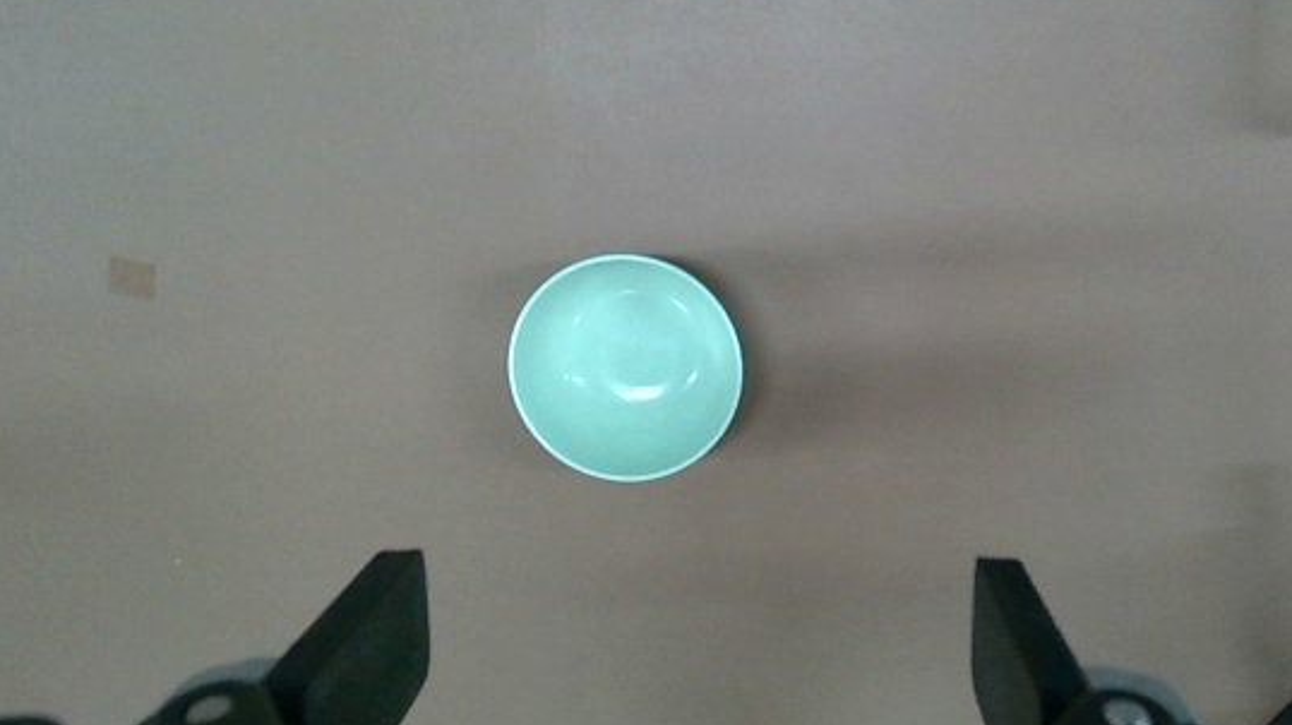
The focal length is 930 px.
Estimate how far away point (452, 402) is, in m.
0.592
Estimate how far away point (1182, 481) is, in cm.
58.4
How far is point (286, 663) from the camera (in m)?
0.116
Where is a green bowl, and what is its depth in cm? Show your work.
Pixel: (623, 370)
Edge pixels: (507, 368), (743, 368)
Size in pixels = 743 − 507 = 236 px
True size ≈ 13.8 cm
Distance = focal length × true size ÷ size in pixels = 930 × 13.8 ÷ 236 = 54.4 cm
